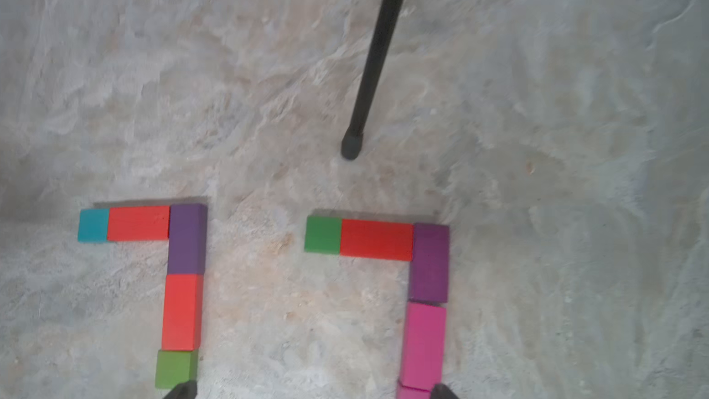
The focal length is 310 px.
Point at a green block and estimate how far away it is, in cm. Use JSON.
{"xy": [323, 227], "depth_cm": 26.6}
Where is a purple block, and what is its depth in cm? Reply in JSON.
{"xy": [186, 261], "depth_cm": 27.6}
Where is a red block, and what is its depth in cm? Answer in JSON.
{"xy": [369, 238], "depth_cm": 25.9}
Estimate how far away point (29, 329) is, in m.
0.299
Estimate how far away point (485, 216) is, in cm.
26.6
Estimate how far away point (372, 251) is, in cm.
25.7
